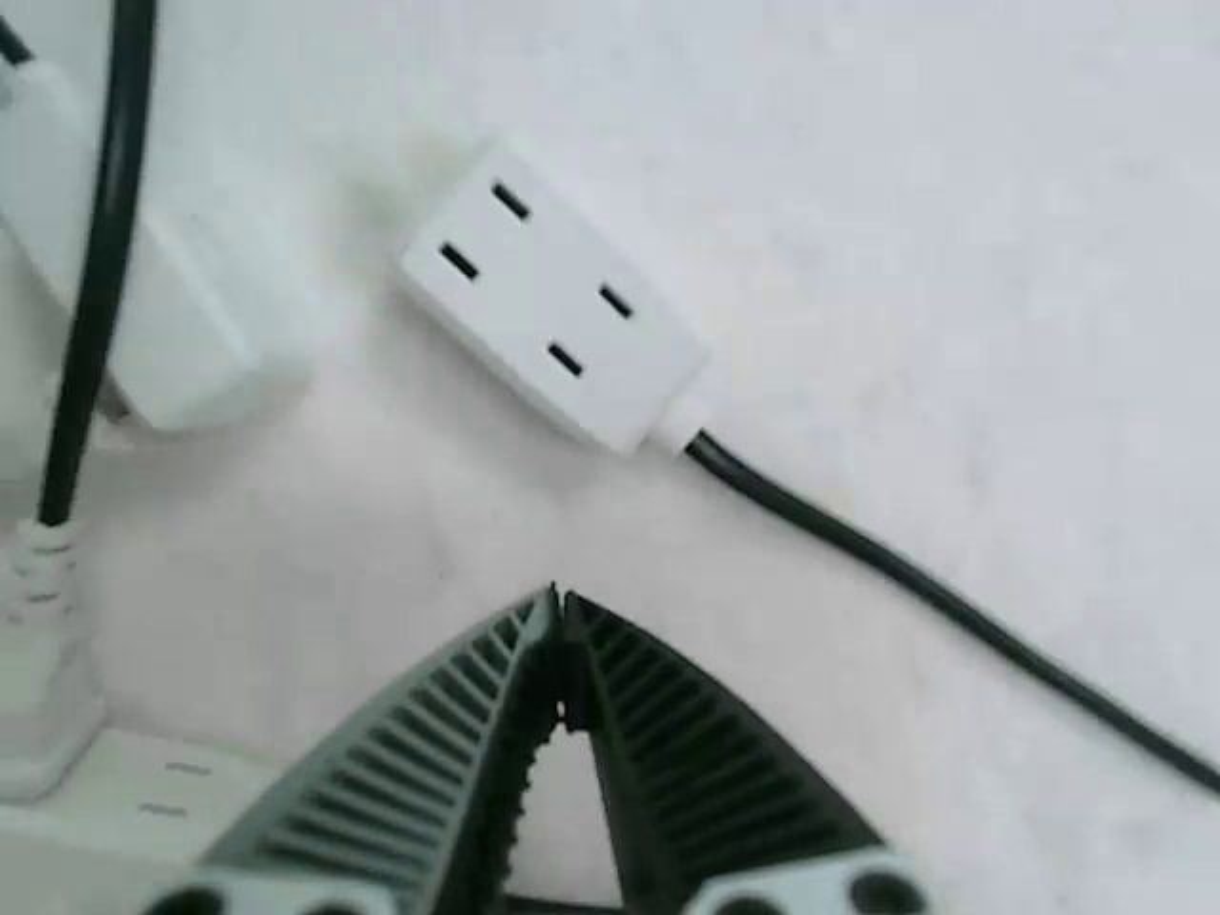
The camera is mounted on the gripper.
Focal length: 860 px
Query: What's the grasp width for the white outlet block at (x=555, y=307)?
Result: Somewhere near 2.8 centimeters.
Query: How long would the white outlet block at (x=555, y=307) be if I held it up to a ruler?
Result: Estimated 5.8 centimeters.
